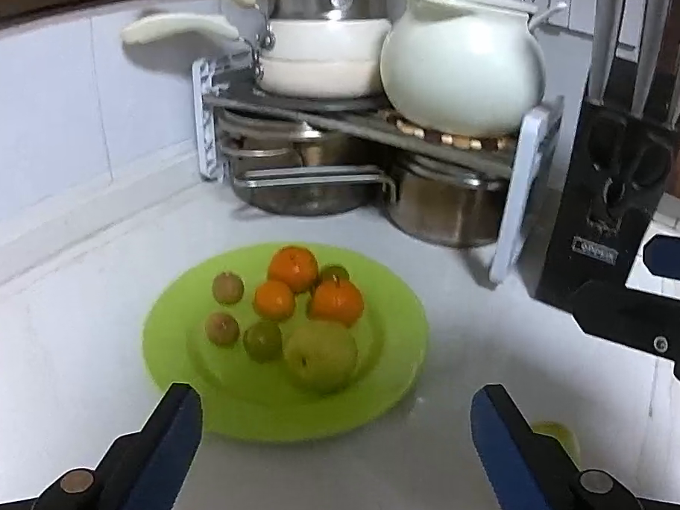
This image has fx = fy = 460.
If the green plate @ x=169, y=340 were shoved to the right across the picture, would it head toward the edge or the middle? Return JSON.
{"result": "the middle"}
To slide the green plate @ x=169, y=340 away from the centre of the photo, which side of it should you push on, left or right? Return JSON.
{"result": "right"}
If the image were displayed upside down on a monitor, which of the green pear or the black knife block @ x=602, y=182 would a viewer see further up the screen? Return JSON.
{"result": "the green pear"}
